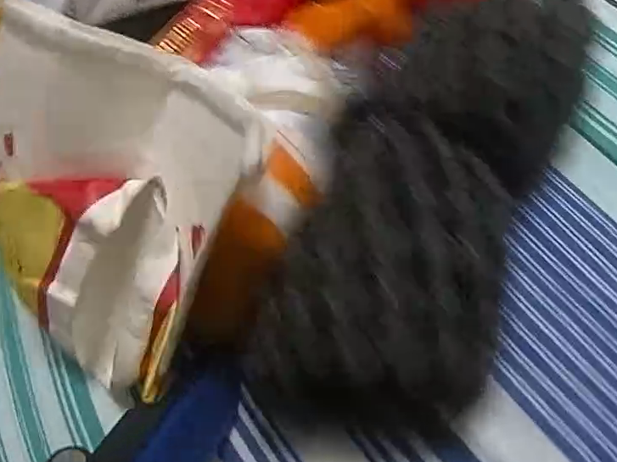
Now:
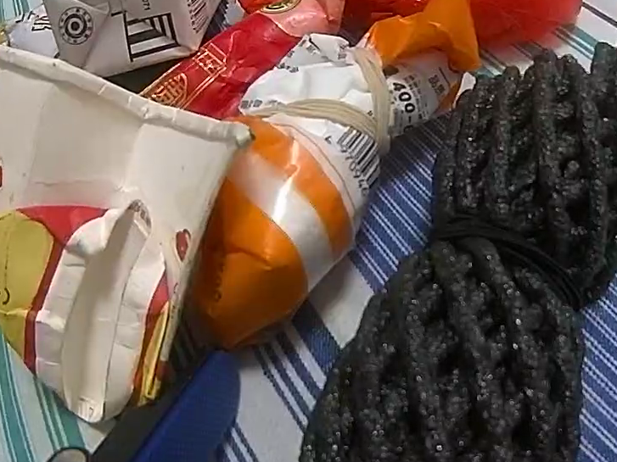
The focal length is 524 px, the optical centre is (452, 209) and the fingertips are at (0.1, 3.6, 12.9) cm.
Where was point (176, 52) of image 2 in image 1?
out of view
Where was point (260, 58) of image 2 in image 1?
[248, 2]
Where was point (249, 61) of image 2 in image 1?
[239, 5]
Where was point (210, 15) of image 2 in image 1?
out of view
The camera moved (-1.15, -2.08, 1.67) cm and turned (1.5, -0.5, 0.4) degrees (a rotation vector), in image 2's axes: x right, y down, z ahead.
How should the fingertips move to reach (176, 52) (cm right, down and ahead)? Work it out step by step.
Same point in image 1: out of view, so can't triangulate
Estimated depth ≈ 13.5 cm
Right of the camera ≈ -8.2 cm
Down from the camera ≈ -4.7 cm
Offset = (right, down, depth) − fingertips = (-8.2, -4.7, 13.5) − (0.1, 3.6, 12.9) = (-8.3, -8.3, 0.6) cm
Would the fingertips close on that exact spot? no
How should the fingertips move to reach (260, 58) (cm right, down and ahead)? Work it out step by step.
Same point in image 1: (248, 2)
Lens distortion: too large to triangulate
Estimated depth ≈ 14.0 cm
Right of the camera ≈ -5.6 cm
Down from the camera ≈ -4.4 cm
Offset = (right, down, depth) − fingertips = (-5.6, -4.4, 14.0) − (0.1, 3.6, 12.9) = (-5.7, -8.0, 1.1) cm
Would the fingertips close on that exact spot? no
